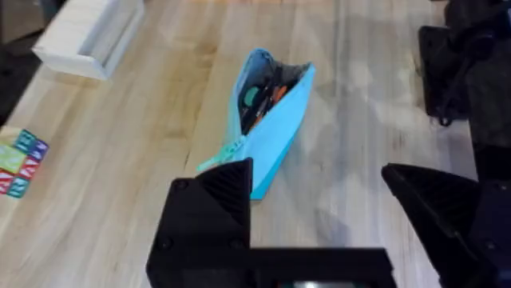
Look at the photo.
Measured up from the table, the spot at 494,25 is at 15.6cm.
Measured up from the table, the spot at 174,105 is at 0.0cm.
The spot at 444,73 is 3.5cm above the table.
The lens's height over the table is 42.2cm.
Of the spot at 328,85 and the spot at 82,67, the spot at 328,85 is lower.
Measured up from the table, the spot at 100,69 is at 2.6cm.
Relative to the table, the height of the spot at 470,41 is 12.3cm.
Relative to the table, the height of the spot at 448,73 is 4.0cm.
